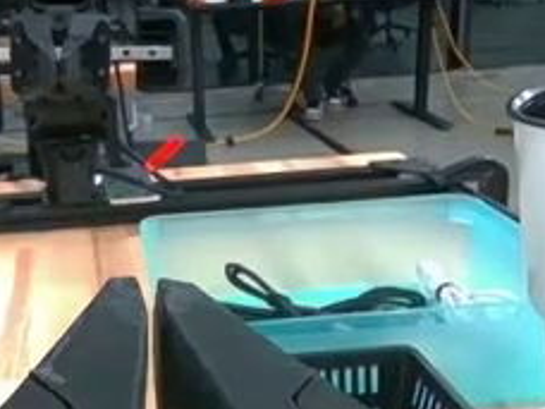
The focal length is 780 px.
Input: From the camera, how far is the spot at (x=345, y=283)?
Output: 64.4 centimetres
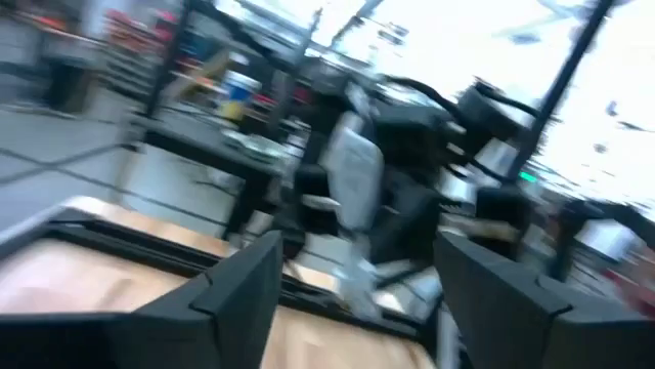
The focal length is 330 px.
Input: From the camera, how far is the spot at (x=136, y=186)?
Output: 262.0 centimetres
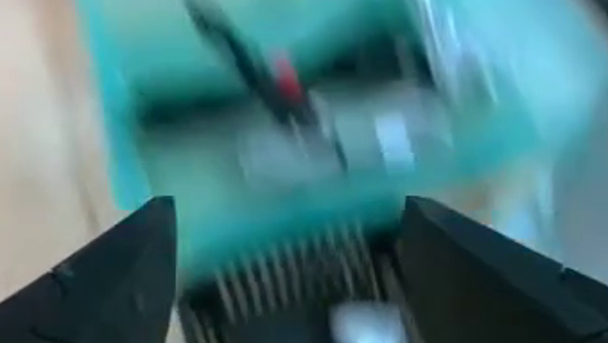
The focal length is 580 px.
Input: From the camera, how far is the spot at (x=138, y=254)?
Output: 7.9 centimetres
